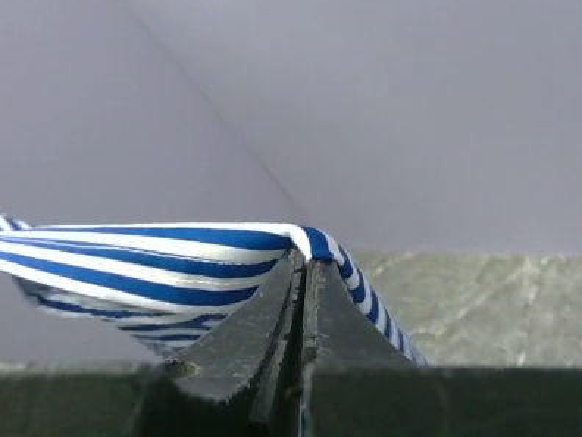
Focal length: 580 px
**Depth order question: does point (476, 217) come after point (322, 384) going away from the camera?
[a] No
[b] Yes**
b

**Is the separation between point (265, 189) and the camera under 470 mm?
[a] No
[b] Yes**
a

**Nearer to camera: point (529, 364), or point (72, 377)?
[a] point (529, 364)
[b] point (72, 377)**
b

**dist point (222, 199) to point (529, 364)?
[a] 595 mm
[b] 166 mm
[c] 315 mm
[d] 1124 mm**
a

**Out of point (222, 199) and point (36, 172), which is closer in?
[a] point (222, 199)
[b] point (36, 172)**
b

